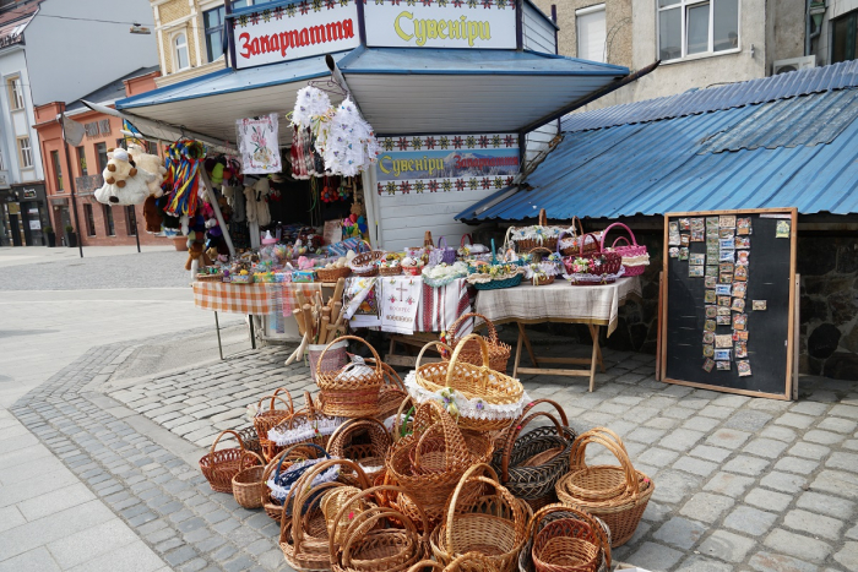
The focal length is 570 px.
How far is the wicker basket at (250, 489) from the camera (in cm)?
399.0
